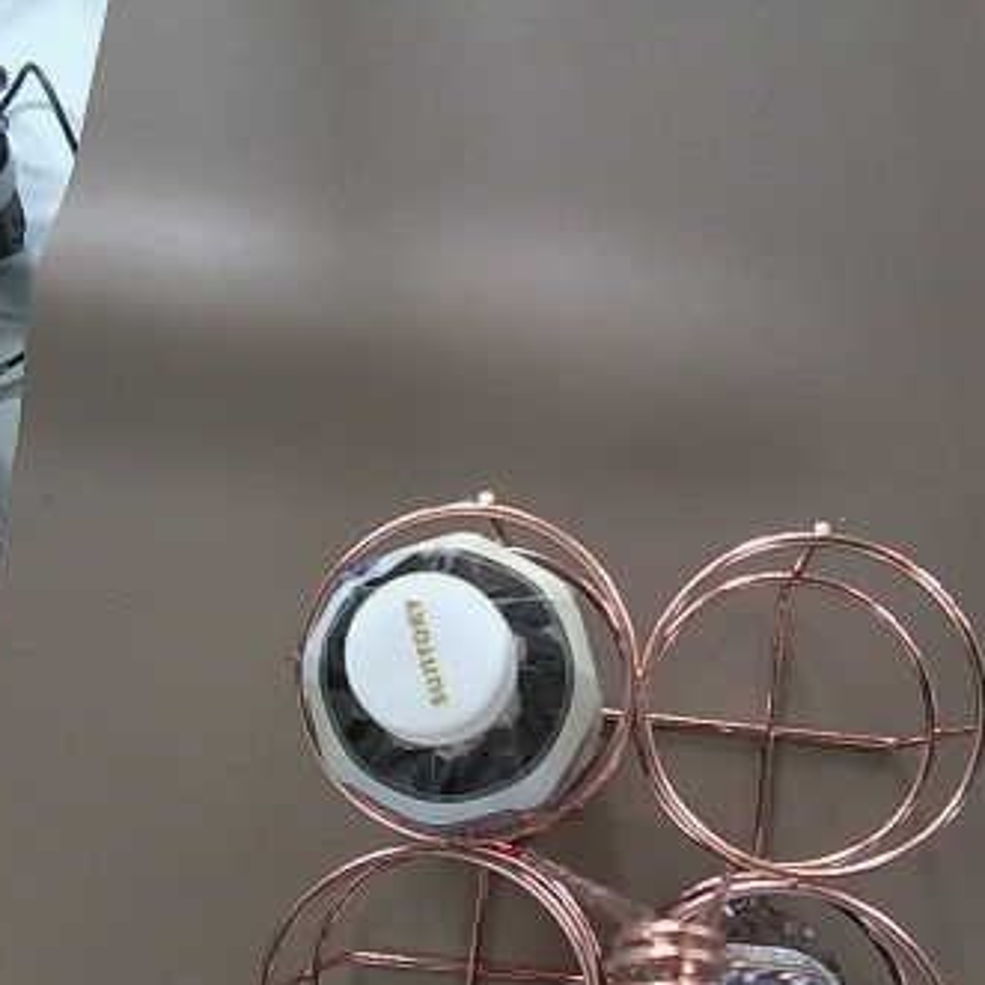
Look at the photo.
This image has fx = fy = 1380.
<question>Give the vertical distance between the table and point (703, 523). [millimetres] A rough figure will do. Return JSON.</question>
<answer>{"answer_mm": 0}</answer>
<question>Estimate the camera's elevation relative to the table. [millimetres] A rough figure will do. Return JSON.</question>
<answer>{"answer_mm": 461}</answer>
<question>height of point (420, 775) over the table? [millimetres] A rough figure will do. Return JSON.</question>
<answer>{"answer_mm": 183}</answer>
